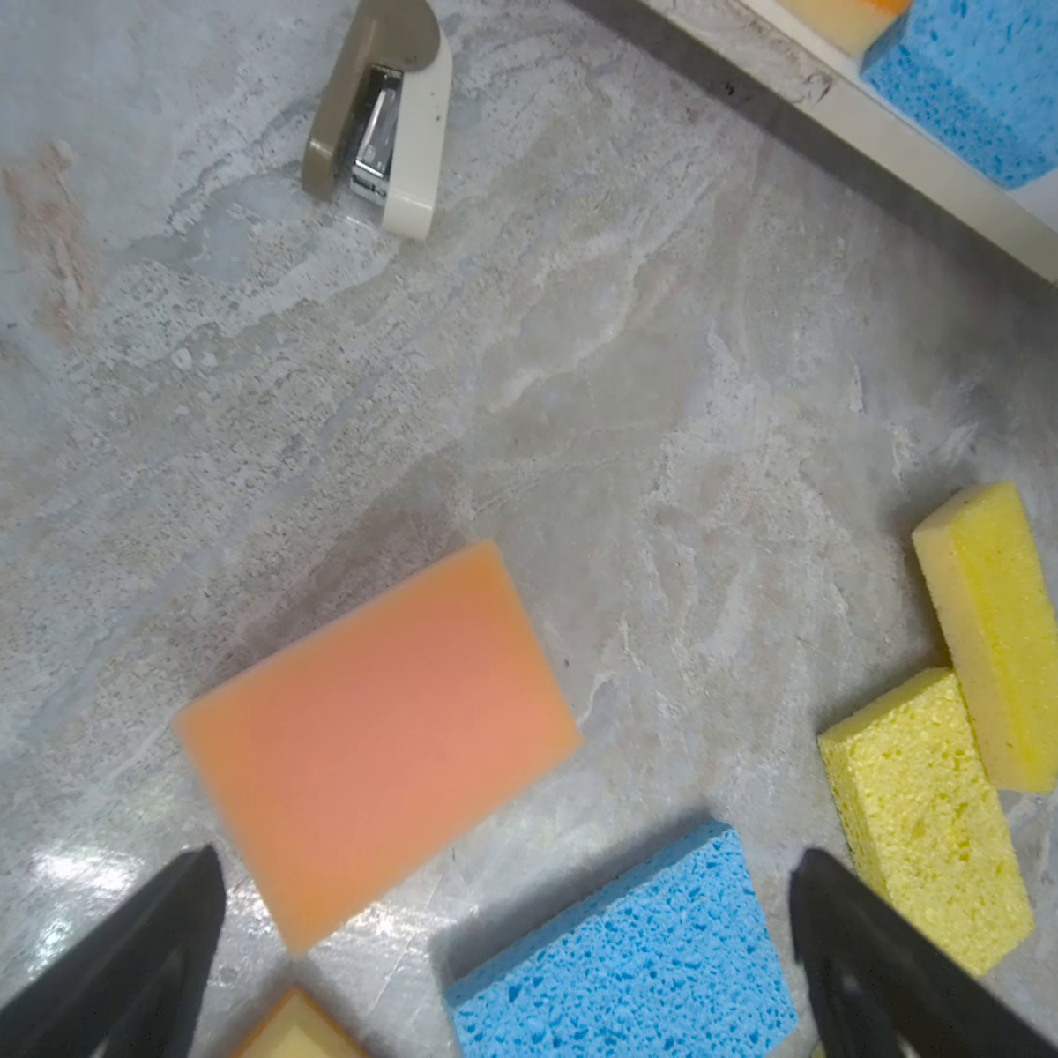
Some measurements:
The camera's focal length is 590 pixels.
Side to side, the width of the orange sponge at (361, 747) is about 70 millimeters.
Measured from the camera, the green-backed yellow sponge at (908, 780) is 253 millimeters away.
